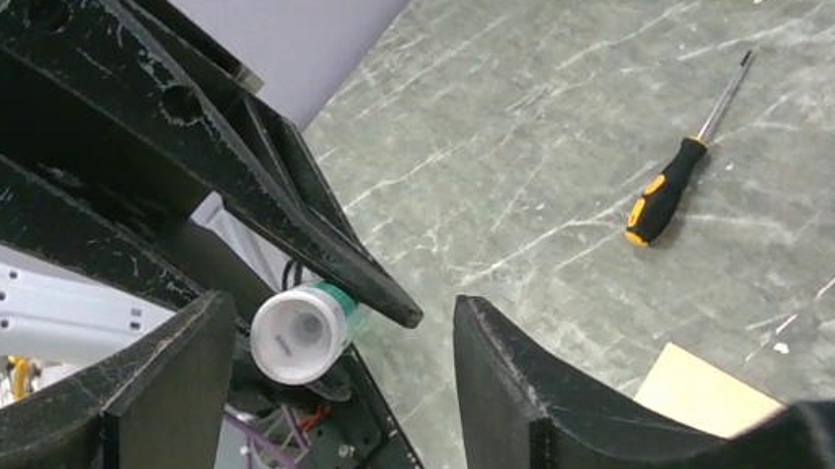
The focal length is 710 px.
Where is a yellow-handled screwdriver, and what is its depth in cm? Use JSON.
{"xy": [655, 207], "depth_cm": 48.9}
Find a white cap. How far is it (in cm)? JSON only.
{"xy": [300, 329], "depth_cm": 16.7}
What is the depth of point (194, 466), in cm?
11.1
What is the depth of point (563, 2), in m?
0.633
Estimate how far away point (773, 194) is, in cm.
46.4
